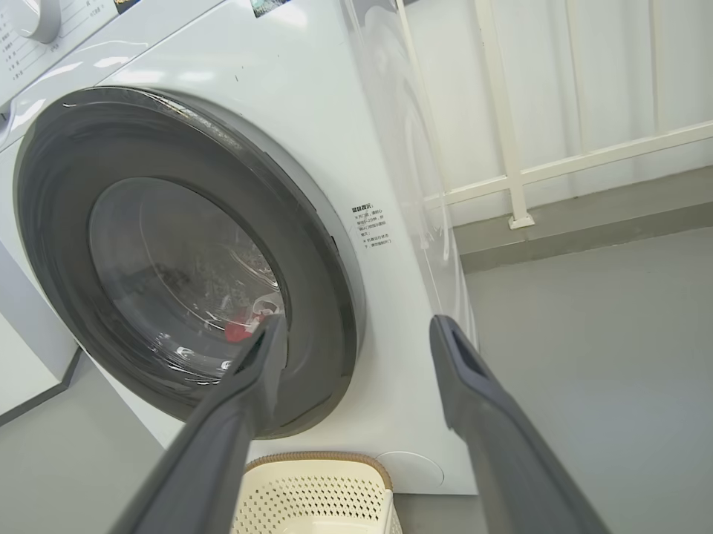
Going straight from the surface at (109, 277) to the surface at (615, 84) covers 1341 millimeters.
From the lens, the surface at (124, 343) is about 527 millimeters away.
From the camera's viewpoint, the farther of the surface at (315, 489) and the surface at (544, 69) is the surface at (544, 69).
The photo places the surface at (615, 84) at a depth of 1071 millimeters.
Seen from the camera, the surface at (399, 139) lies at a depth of 413 millimeters.
